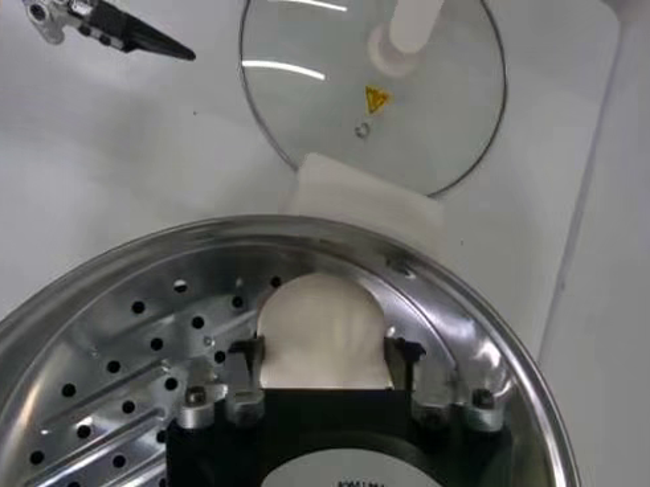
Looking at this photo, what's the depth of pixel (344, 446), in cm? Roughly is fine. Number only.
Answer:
13
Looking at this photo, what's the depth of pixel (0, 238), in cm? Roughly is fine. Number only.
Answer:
35
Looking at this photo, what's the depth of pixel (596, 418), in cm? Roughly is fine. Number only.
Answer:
40
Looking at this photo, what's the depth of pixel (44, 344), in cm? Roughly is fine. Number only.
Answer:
21
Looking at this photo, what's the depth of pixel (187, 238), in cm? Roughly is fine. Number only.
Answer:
18
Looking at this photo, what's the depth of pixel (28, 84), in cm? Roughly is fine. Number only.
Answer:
36
